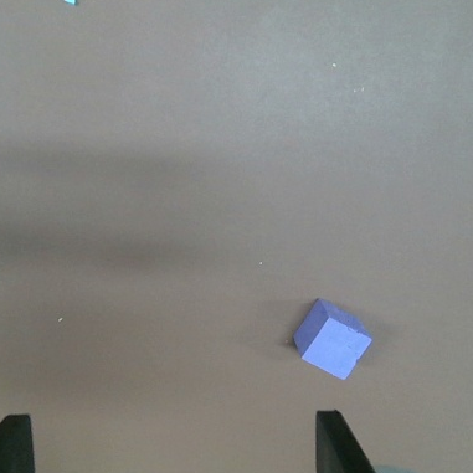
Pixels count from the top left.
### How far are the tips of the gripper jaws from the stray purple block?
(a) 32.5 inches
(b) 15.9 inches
b

